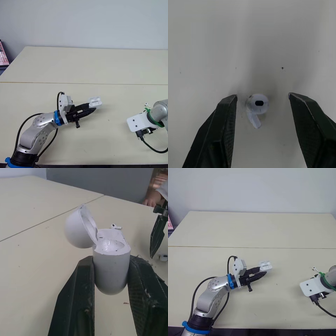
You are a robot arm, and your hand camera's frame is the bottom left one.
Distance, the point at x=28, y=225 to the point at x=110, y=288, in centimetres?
about 29.4cm
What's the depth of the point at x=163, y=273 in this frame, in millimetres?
about 245mm
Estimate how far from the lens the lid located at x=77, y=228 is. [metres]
about 0.078m
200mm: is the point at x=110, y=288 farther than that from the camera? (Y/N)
N
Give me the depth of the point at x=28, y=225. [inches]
about 13.3in
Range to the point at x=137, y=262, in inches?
about 3.1in
